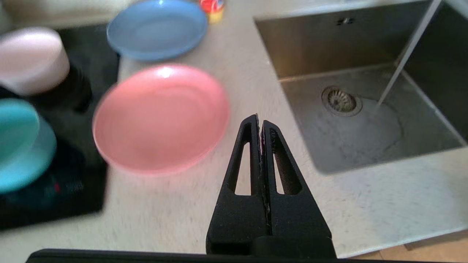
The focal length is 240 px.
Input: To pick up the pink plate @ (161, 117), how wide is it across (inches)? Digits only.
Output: 7.9
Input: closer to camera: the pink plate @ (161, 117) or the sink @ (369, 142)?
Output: pink plate
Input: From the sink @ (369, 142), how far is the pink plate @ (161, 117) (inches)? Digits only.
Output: 20.6
